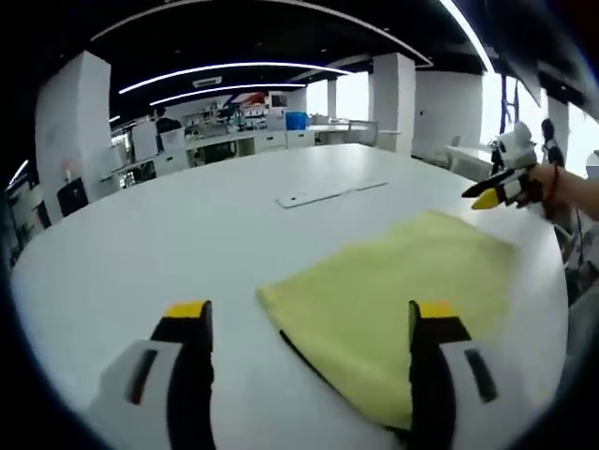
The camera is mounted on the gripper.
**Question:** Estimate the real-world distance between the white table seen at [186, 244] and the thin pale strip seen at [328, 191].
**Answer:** 32.4 cm.

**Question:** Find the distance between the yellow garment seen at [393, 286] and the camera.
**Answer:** 20.4 cm.

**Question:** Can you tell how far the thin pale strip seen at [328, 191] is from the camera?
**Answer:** 45.9 cm.

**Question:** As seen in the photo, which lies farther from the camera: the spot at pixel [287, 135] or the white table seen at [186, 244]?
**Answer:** The spot at pixel [287, 135].

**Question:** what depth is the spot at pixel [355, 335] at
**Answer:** 15.4 cm.

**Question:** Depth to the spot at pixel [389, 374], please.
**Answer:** 11.7 cm.

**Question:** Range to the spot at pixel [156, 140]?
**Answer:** 152.6 cm.

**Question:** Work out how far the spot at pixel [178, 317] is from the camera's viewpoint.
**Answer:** 7.4 cm.

